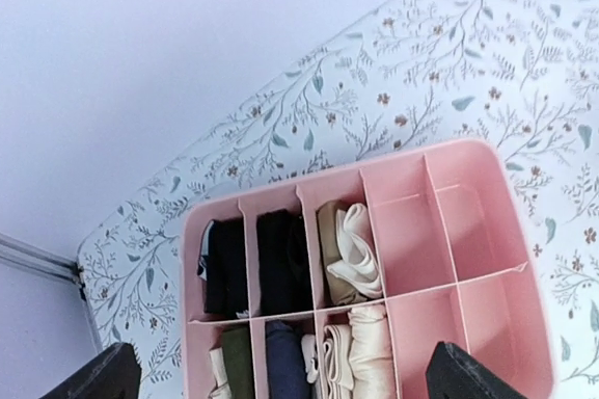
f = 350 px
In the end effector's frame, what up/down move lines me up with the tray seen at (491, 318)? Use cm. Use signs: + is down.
14.4
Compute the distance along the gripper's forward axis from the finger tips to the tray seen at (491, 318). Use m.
0.138
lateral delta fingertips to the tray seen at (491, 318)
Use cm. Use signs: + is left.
-19.7
